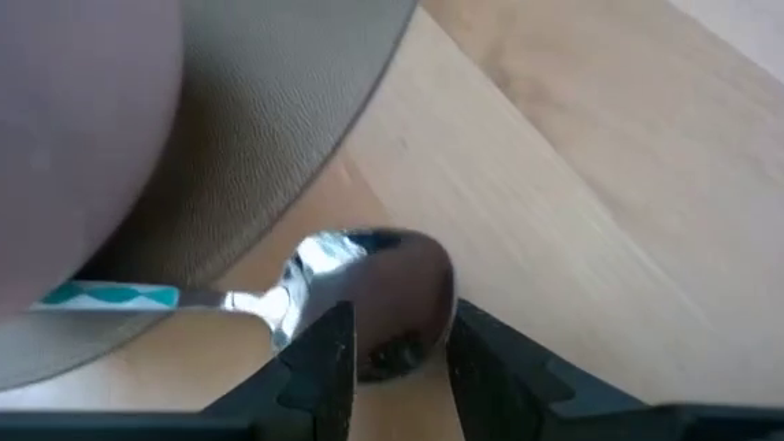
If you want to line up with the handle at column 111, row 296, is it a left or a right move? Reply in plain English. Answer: The side of the gripper that the handle at column 111, row 296 is on is the left.
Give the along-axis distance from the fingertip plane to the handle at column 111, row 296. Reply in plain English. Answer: Counting only the direction the gripper points, the handle at column 111, row 296 is ahead of the jaw tips by 3.1 cm.
